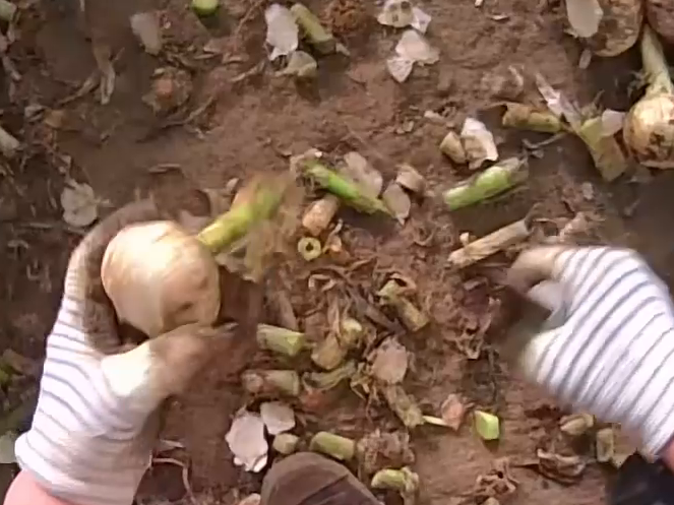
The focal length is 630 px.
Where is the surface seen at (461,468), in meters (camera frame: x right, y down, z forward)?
(0.099, 0.169, 0.469)

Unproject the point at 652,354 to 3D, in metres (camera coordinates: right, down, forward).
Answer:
(0.147, 0.044, 0.263)

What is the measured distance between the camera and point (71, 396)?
0.258 metres

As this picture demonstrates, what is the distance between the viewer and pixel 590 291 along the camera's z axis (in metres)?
0.274

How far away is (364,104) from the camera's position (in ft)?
1.434

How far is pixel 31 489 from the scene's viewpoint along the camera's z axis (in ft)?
0.840

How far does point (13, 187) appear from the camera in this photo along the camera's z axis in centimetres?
44.4

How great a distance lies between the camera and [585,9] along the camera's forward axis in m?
0.386

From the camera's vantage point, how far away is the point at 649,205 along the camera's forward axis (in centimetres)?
43.9

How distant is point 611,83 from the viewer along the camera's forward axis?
423mm

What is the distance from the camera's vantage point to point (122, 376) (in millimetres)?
257
